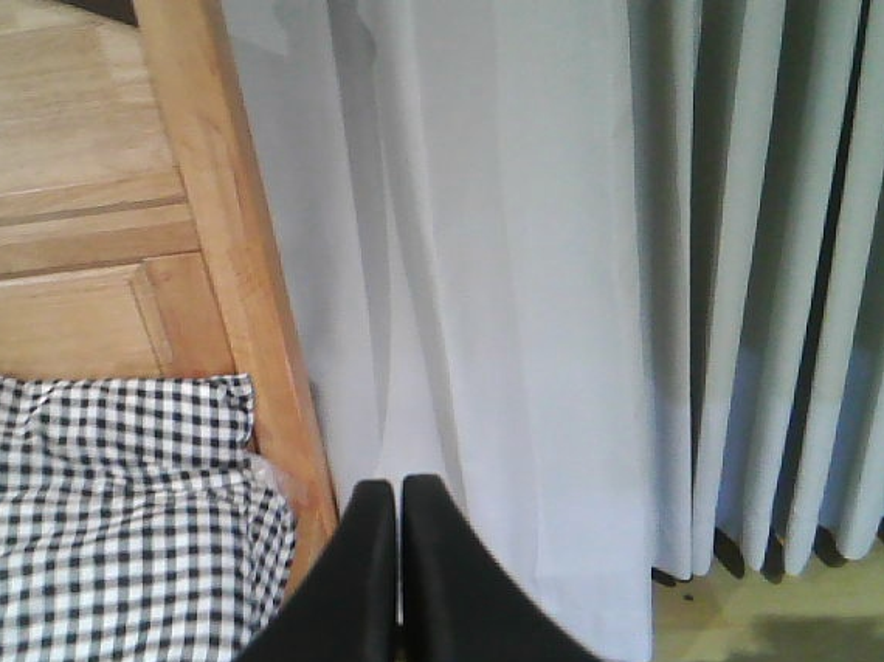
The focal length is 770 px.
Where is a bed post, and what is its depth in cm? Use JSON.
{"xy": [185, 37], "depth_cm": 69.0}
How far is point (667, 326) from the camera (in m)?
1.02
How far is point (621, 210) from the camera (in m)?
0.85
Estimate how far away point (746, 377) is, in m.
1.11
